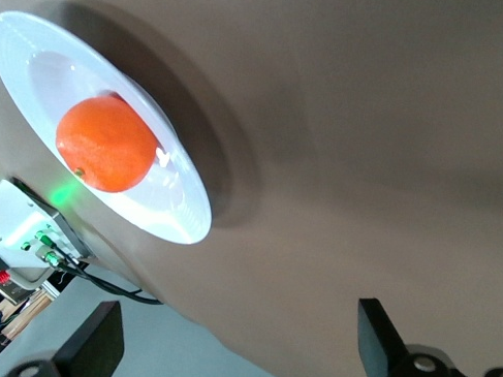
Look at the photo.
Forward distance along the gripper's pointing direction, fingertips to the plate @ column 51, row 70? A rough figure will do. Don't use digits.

fifteen centimetres

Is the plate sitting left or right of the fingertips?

left

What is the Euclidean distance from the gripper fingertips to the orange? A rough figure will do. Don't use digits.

seventeen centimetres

